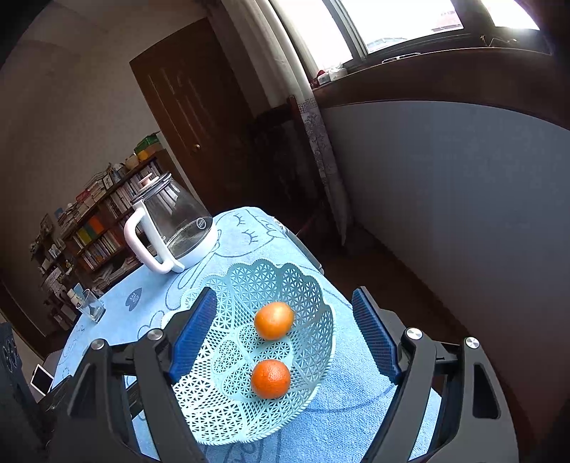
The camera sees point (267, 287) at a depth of 0.262m.
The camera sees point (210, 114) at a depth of 1.626m.
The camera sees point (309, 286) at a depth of 0.209m.
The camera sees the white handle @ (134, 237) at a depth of 0.330m.
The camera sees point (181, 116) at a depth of 1.578m.
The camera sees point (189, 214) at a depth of 0.417m.
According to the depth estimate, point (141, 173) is 1.563m from the camera.
